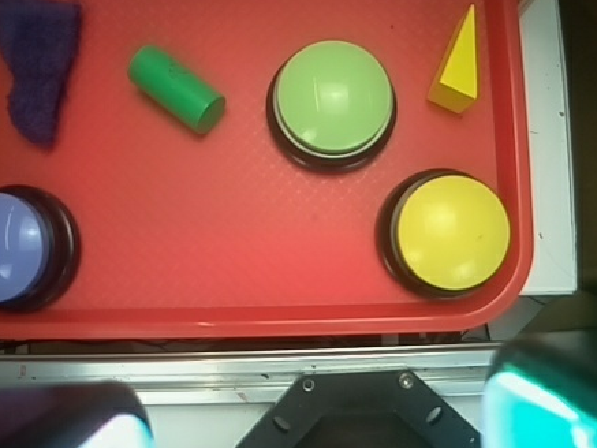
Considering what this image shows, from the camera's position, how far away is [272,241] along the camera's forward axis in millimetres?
302

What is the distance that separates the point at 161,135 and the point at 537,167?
0.26 meters

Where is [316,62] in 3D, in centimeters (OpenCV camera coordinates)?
(1.1, -9.9, 27.8)

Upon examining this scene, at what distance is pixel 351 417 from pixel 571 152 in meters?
0.23

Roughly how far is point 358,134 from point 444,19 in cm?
11.9

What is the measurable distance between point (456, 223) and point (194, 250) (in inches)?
6.65

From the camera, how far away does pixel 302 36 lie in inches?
12.49

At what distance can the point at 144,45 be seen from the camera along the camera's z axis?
1.050ft

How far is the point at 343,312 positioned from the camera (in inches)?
11.44

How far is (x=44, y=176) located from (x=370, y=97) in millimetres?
225

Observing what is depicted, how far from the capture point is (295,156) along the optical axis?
298mm

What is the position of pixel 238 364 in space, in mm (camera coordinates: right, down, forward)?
(-39, 90, 286)

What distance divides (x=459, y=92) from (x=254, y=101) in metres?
0.14

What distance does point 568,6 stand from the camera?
0.31 metres

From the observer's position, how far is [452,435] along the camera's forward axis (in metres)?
0.25

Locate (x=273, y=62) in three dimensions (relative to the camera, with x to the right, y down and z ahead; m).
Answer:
(-0.017, -0.112, 0.316)

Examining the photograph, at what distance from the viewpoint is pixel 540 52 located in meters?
0.31

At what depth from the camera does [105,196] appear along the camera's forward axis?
1.012 ft
